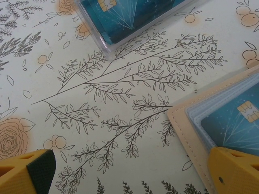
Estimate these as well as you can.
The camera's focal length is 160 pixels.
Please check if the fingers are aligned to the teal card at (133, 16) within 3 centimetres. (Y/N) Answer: N
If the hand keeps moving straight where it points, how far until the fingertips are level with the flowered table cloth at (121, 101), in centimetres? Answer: 3.8 centimetres
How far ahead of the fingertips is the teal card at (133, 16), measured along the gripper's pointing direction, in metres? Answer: 0.063 metres
